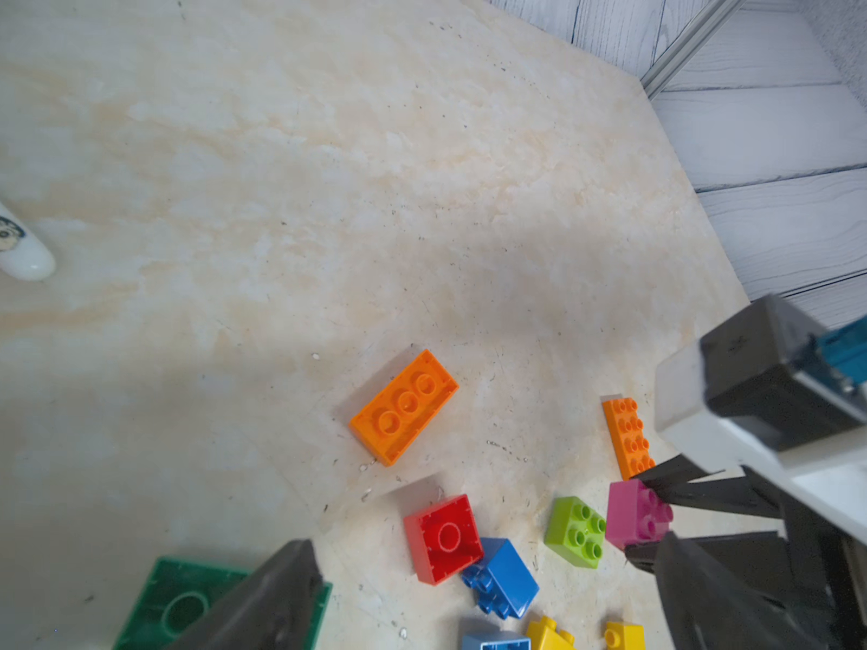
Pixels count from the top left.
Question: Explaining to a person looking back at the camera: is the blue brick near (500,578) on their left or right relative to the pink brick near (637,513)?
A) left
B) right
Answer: B)

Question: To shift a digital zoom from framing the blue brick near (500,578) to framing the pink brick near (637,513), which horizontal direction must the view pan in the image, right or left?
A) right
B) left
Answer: A)

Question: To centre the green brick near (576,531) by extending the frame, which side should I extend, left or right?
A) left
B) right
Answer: B)

